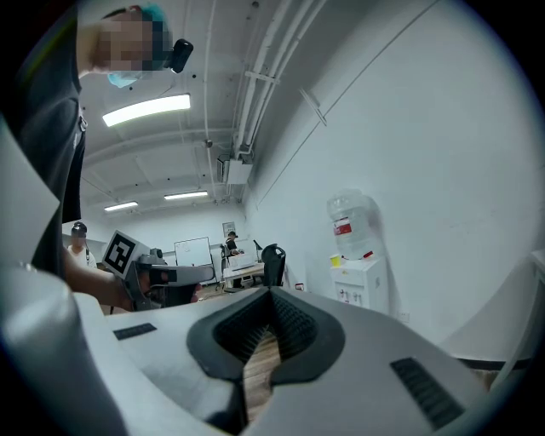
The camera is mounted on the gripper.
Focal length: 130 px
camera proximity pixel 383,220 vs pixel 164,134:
pixel 383,220
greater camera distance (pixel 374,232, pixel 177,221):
pixel 177,221
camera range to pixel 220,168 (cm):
262
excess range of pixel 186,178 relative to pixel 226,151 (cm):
73
